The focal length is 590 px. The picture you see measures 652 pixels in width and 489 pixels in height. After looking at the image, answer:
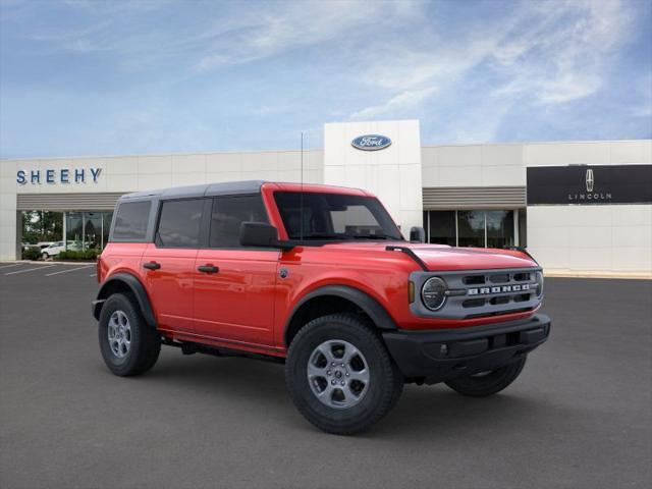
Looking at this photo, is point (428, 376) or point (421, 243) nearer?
point (428, 376)

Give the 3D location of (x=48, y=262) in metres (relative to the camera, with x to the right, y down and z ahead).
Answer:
(-15.81, 1.02, 33.38)

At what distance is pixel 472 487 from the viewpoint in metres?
3.41

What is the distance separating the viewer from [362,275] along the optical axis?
4324 mm

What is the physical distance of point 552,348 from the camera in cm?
802

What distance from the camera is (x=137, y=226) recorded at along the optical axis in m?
6.56

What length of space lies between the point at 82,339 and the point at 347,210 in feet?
16.8

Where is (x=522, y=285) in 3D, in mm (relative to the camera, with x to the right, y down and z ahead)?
(1602, 337, 4789)

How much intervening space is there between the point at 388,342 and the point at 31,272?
25268 millimetres

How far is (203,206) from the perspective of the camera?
19.1ft

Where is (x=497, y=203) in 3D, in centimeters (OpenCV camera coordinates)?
(852, -205, 2911)

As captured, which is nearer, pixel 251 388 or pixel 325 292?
pixel 325 292

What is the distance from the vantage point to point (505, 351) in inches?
174

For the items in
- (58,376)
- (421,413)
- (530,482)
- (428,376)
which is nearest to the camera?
(530,482)

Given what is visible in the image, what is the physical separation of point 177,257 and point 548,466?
12.4 ft

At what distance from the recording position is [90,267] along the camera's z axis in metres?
29.2

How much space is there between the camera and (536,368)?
6.83 meters

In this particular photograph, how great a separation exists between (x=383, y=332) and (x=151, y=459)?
1772 millimetres

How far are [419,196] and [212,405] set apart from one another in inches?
919

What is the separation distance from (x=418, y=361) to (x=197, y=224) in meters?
2.81

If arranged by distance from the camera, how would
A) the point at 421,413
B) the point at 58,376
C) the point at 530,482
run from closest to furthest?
the point at 530,482
the point at 421,413
the point at 58,376

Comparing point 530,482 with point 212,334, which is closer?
point 530,482

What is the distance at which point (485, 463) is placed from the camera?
12.5 feet
